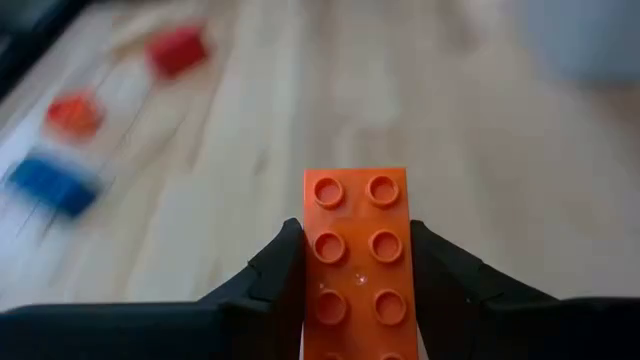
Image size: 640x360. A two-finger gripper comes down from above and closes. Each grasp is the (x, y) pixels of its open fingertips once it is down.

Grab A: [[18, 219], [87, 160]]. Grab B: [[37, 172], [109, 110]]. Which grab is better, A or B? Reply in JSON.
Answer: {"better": "A", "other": "finger_hits_object"}

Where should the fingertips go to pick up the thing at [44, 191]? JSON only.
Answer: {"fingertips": [[27, 218], [87, 164]]}

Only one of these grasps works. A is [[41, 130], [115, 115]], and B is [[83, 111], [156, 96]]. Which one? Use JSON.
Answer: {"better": "A", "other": "finger_hits_object"}

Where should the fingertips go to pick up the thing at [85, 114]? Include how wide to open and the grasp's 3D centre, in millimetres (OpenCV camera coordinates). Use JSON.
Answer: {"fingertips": [[49, 131], [106, 116]], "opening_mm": 53, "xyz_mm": [-222, -54, 291]}

